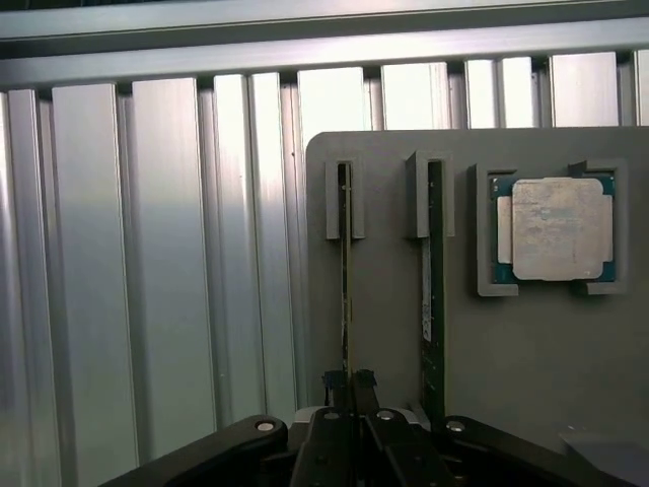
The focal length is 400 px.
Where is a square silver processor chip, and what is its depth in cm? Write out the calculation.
Position in the image: (562, 215)
Edges: (561, 178), (561, 280)
Size in the image = 280 − 178 = 102 px
True size ≈ 4.3 cm
Distance = focal length × true size ÷ size in the image = 400 × 4.3 ÷ 102 = 16.9 cm
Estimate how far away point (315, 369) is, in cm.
18.6
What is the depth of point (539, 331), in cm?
18.1
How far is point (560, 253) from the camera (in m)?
0.167
